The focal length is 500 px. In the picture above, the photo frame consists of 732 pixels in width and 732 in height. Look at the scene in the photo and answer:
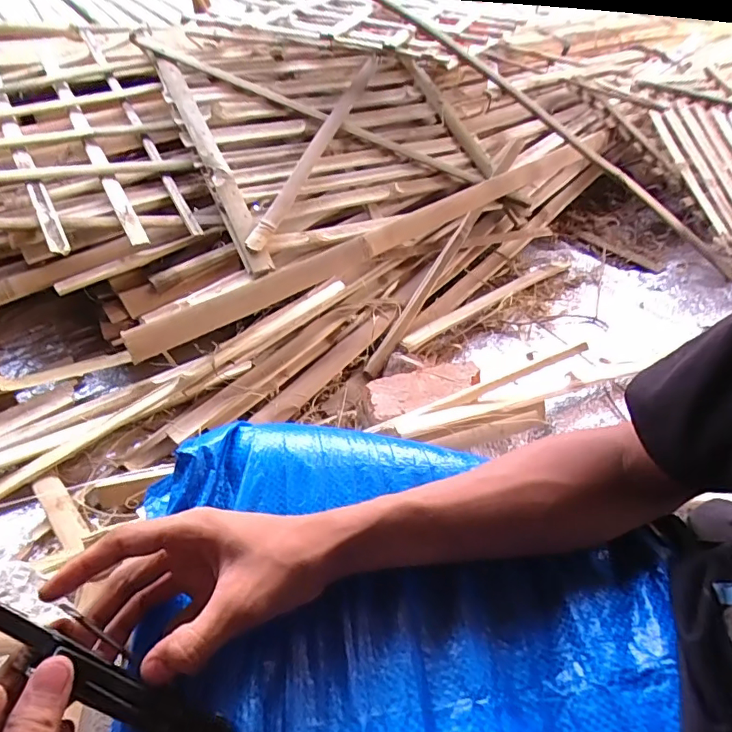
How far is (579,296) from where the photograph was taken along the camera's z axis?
814 millimetres

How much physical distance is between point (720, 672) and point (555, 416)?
1.211ft

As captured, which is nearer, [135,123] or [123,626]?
[123,626]

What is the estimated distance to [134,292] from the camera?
2.172 ft

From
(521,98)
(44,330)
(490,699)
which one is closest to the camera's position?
(490,699)

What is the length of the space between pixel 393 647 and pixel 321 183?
646 mm

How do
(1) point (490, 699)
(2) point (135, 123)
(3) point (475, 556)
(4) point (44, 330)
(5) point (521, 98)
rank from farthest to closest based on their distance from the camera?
(5) point (521, 98), (2) point (135, 123), (4) point (44, 330), (3) point (475, 556), (1) point (490, 699)

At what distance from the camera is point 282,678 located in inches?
11.86

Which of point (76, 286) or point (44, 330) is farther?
point (44, 330)

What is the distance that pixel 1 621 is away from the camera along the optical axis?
0.251m

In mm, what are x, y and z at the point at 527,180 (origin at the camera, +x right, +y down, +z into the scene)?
(281, -321, 860)

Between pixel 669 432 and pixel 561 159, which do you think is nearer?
pixel 669 432

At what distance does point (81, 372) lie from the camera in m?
0.636

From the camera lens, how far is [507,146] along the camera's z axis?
918 mm

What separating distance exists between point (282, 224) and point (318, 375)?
220 millimetres

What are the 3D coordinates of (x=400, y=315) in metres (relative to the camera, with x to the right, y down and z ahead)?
(0.050, -0.074, 0.723)

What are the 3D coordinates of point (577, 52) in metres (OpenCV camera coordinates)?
(0.485, -0.719, 1.137)

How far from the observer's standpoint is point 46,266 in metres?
0.650

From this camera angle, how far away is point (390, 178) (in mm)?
803

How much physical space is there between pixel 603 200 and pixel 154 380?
2.971ft

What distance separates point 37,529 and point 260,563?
0.374 m

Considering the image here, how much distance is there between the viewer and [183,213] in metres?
0.693

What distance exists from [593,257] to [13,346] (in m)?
0.949
